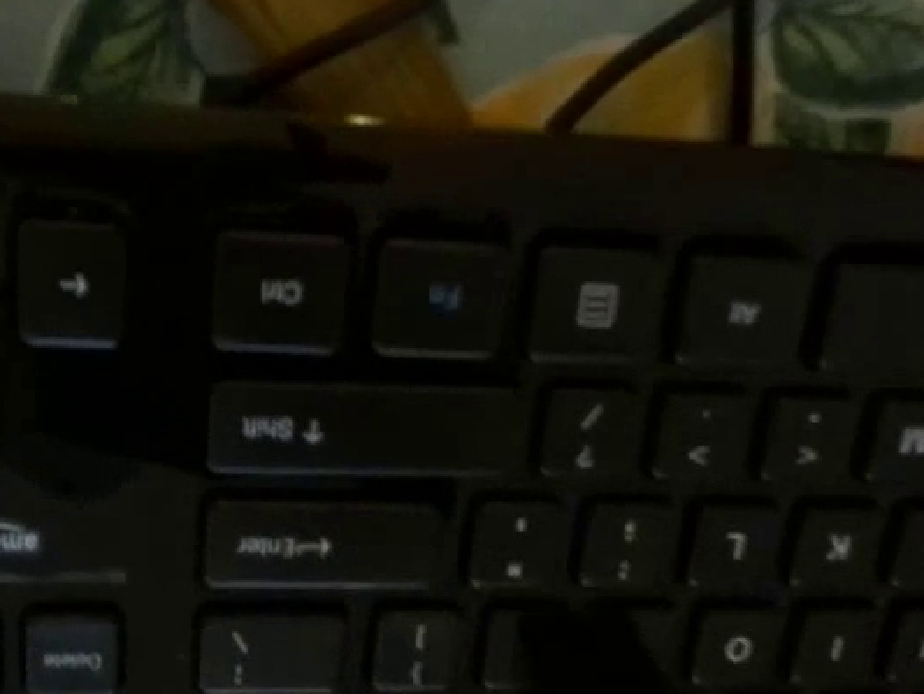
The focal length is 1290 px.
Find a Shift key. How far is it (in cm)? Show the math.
Pixel: (362, 431)
Edges: (212, 429), (521, 433)
Apparent size = sqrt((521 - 212)^2 + (433 - 429)^2) = 309 px
Physical size ≈ 4.8 cm
Distance from the camera = focal length * physical size / apparent size = 1290 * 4.8 / 309 = 20.0 cm
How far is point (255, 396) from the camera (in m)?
0.19
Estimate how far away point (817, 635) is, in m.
0.23
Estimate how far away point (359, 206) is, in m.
0.19
